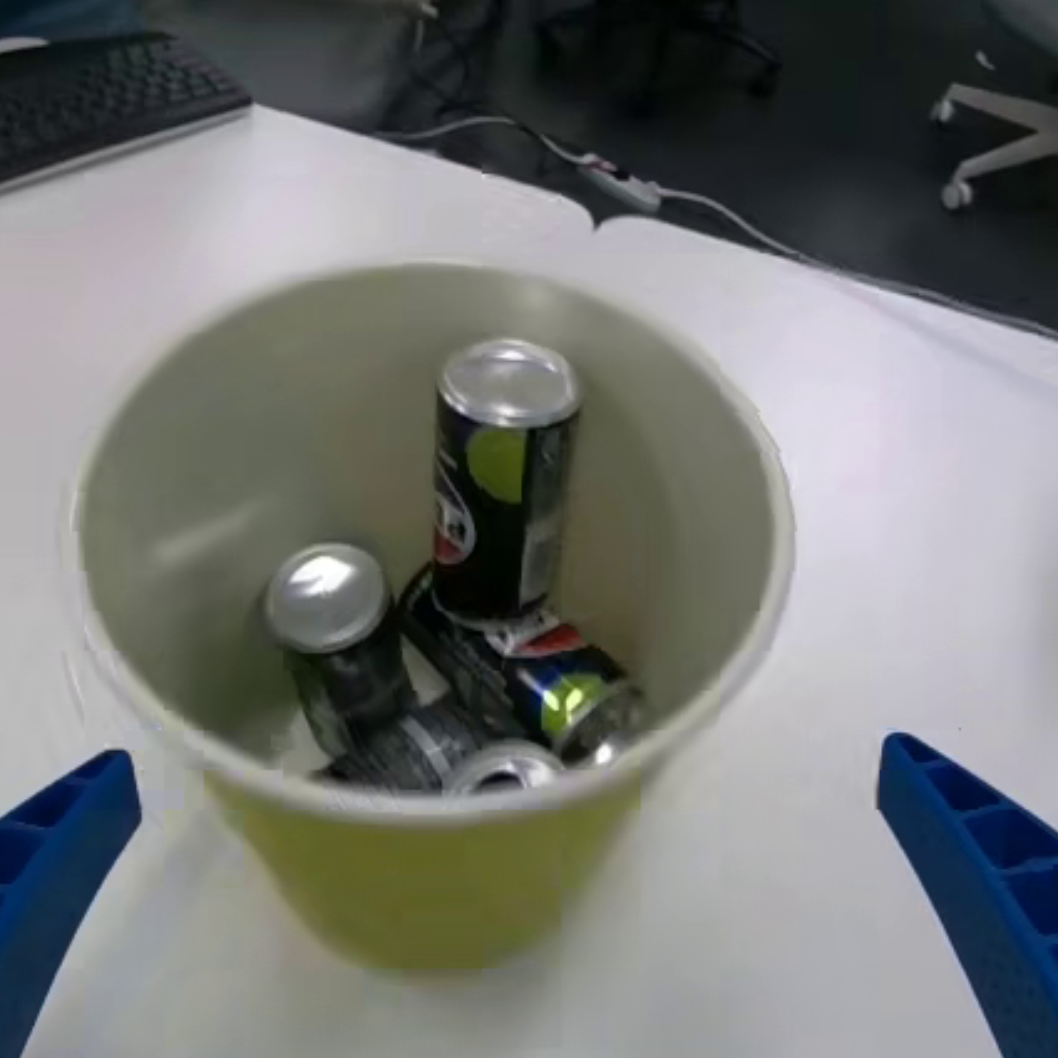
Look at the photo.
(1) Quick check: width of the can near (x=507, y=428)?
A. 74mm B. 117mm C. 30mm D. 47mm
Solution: D
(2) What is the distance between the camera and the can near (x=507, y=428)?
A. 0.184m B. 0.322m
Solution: B
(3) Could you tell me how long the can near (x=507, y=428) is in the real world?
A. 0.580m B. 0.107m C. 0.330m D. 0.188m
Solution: B
